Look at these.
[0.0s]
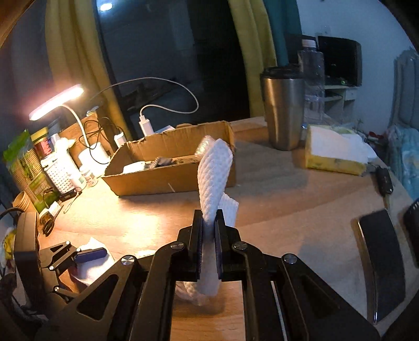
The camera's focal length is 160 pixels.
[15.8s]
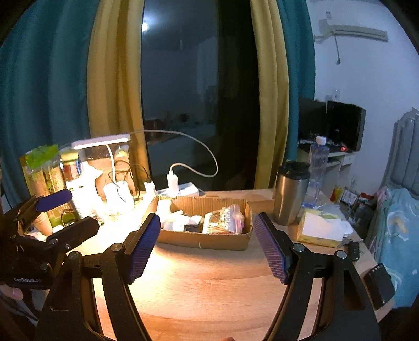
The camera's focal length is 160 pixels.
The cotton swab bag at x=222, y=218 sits 0.34 metres from the camera.
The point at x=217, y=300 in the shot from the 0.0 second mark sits 0.14 metres from the camera.
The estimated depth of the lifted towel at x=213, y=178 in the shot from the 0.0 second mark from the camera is 0.12 metres.
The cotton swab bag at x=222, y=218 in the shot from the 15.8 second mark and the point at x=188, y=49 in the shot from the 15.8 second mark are 0.92 metres apart.
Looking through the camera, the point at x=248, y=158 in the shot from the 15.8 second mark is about 1.08 metres away.
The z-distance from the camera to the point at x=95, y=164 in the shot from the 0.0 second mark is 0.40 metres.
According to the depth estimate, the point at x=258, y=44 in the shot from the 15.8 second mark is 0.68 metres from the camera.
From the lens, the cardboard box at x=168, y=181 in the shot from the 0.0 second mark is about 0.27 metres away.
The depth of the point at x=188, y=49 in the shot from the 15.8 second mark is 0.74 metres.
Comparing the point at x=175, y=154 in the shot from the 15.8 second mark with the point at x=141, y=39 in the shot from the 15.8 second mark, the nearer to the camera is the point at x=141, y=39 in the shot from the 15.8 second mark.
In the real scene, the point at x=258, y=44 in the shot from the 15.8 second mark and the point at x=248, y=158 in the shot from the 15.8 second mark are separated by 0.75 metres, point to point.
